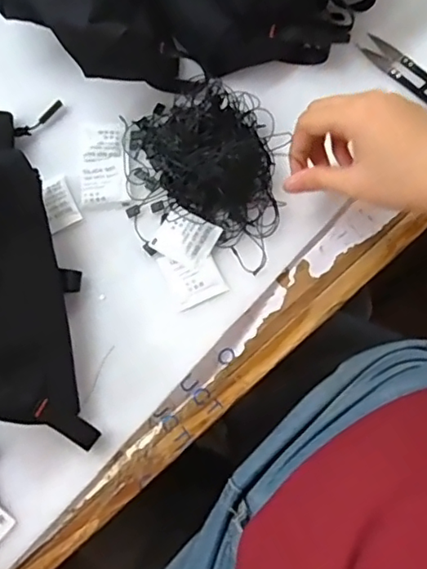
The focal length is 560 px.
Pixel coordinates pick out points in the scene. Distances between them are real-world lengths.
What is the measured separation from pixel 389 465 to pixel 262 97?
0.978 ft

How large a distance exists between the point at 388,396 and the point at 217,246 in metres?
0.175

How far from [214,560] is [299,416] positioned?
12.4 cm

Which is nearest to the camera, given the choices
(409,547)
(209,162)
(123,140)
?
(409,547)

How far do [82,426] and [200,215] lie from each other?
0.175 m

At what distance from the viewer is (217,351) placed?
16.87 inches

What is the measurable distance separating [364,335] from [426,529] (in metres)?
0.257

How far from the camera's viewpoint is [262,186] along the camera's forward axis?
1.419 feet

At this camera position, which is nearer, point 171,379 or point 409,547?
point 409,547

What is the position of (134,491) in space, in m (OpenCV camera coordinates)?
(-0.056, 0.147, 0.417)

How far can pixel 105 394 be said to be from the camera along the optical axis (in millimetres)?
418

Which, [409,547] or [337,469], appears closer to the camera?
[409,547]

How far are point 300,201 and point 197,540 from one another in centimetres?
28.1

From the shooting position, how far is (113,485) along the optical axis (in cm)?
41.7

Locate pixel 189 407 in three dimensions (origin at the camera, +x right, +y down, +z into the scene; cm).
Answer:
(-1.8, 9.0, 42.3)

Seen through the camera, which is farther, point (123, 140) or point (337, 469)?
point (123, 140)

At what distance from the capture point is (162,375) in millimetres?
422

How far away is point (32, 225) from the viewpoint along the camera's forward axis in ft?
1.281

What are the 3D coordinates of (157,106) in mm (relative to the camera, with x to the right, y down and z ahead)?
(-46, -145, 449)

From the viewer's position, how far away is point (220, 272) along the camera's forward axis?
424 millimetres

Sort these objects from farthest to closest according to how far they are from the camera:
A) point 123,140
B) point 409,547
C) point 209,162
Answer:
point 123,140 → point 209,162 → point 409,547

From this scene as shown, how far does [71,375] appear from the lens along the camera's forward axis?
406mm

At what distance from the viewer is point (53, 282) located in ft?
1.309
